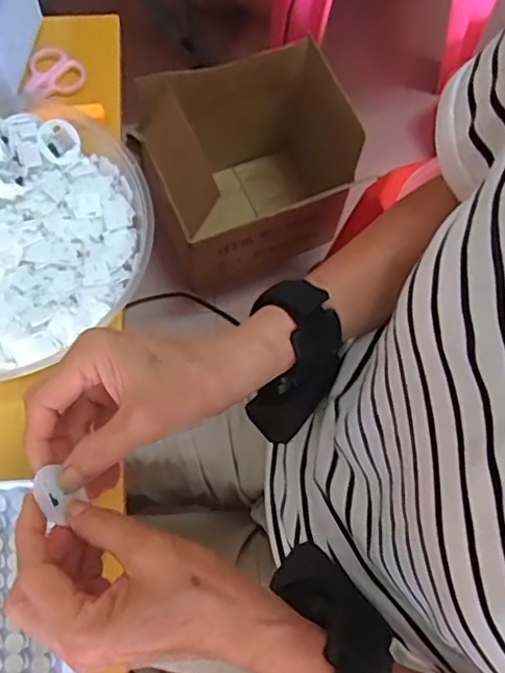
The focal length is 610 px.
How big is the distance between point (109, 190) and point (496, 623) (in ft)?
1.317

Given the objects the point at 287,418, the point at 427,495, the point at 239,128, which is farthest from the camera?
the point at 239,128

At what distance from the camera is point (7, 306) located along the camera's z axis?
0.437 meters

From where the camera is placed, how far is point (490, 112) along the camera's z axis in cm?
33.1

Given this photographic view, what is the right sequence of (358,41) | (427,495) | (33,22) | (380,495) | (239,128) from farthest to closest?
(358,41) > (239,128) > (33,22) > (380,495) > (427,495)

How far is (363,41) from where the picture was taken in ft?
4.289

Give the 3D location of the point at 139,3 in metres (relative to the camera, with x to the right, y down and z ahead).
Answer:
(-0.192, -0.554, 1.082)

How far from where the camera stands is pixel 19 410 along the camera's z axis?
1.393 feet

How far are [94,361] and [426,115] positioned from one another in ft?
3.410

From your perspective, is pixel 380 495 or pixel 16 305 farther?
pixel 16 305

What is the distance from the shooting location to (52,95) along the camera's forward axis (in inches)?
21.06

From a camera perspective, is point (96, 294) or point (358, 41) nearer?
point (96, 294)

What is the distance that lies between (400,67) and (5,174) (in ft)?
3.696

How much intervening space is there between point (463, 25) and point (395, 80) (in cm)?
30.5

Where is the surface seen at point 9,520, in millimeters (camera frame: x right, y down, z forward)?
(-151, 114, 364)

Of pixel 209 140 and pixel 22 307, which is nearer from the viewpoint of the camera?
pixel 22 307

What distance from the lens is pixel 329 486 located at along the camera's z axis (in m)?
0.373

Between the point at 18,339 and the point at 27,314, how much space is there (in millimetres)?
25

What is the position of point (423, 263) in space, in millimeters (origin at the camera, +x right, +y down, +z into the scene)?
(81, -34, 303)

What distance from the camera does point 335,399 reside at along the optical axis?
1.279ft

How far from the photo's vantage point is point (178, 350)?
1.052 feet

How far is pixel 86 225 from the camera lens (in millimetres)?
478

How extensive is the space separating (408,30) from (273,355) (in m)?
1.236
